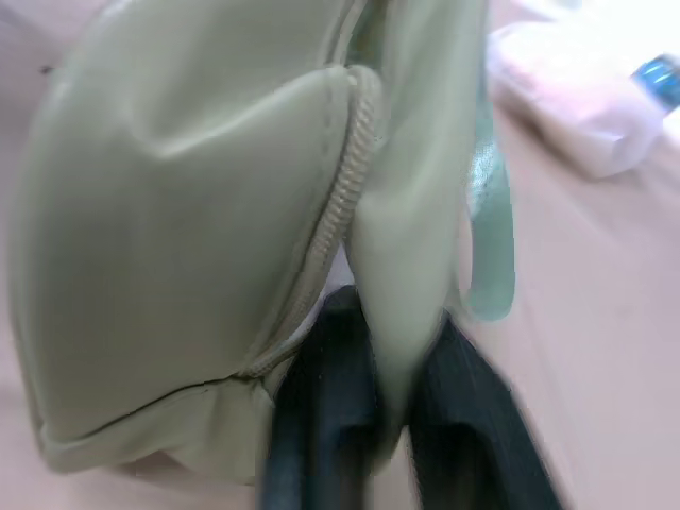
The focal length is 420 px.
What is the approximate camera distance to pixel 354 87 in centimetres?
6.6

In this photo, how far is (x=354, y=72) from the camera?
0.068 metres

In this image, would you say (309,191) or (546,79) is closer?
(309,191)

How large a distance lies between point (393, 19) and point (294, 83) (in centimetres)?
2.5

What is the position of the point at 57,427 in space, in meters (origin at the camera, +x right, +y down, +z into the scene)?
(-0.053, 0.033, 0.078)

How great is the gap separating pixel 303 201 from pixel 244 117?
0.051 feet

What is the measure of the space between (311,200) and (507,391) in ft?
0.133

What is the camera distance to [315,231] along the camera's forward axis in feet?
0.221

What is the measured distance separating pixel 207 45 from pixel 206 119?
0.011 metres

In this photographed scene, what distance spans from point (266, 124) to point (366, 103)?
0.053ft

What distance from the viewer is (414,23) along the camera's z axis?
0.246ft

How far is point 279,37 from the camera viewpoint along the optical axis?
67mm

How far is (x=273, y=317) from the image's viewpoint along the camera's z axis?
2.88 inches

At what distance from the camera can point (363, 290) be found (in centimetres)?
6.5

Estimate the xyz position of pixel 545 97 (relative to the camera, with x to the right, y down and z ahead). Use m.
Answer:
(0.197, -0.148, 0.391)

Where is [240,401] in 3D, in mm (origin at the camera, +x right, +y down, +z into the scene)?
(-19, 30, 85)

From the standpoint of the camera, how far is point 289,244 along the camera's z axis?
67mm

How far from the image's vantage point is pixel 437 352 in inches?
2.44

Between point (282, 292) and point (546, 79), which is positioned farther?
point (546, 79)

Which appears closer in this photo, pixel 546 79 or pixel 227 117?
pixel 227 117
